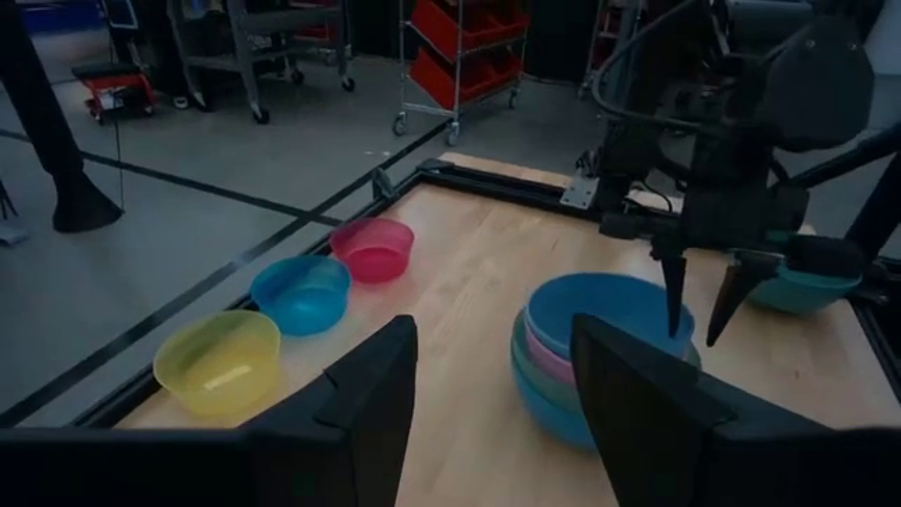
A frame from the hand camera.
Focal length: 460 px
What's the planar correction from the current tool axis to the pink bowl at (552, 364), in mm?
right: 72 mm, then down: 158 mm
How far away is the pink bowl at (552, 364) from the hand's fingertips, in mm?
about 290 mm
